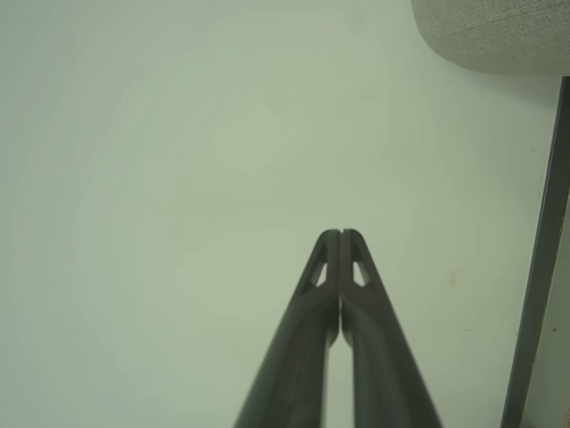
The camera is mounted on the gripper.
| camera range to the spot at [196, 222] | 24 in |
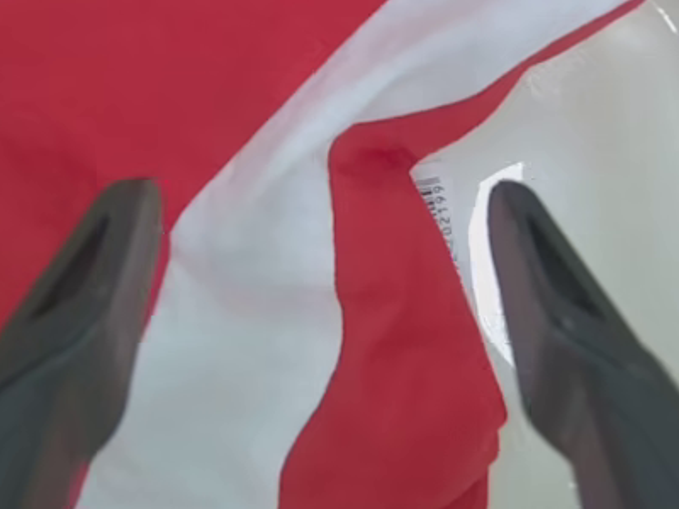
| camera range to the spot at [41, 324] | 3 in |
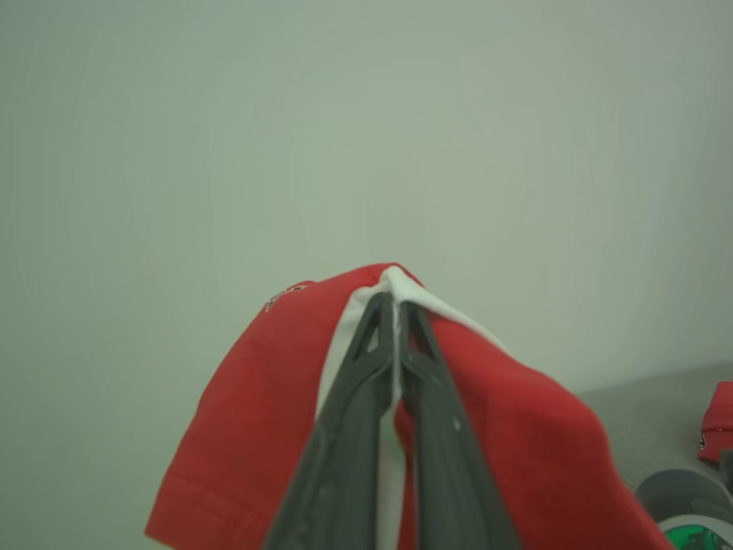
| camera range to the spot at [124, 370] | 18 in |
